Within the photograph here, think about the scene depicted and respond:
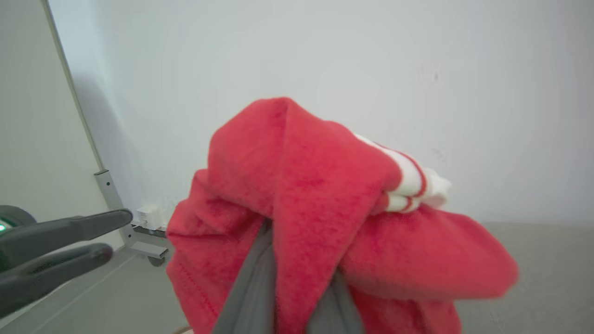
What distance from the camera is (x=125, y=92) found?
76.6 cm

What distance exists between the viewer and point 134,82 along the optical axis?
737mm

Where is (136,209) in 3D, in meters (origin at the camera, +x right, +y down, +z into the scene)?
(-0.724, 0.120, 1.009)

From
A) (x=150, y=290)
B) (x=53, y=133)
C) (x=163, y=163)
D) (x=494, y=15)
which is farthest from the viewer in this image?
(x=163, y=163)

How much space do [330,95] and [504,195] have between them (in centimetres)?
46.3

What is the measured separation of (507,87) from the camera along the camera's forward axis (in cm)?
42.1

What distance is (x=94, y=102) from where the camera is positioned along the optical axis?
839 millimetres

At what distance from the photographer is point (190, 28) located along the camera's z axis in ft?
1.96

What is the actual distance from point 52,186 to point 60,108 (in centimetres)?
23.4

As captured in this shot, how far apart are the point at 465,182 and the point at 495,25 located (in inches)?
12.48

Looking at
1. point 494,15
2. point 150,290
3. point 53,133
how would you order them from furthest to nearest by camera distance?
point 150,290 → point 53,133 → point 494,15

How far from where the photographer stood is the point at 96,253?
152 millimetres

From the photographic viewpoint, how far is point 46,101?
605 mm

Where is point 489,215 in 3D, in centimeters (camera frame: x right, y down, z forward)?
(46.3, 7.8, 52.4)

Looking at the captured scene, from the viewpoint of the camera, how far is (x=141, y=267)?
85.5cm

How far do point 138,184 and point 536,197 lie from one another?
4.221 ft

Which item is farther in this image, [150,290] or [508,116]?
[150,290]

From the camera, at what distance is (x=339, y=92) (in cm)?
53.5

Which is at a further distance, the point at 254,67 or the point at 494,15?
the point at 254,67

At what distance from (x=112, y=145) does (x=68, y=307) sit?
1.982 feet

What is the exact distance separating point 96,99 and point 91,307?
0.74 m

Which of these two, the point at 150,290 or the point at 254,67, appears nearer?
the point at 254,67

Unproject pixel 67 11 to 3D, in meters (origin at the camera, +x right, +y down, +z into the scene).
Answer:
(-0.779, -0.587, 0.702)
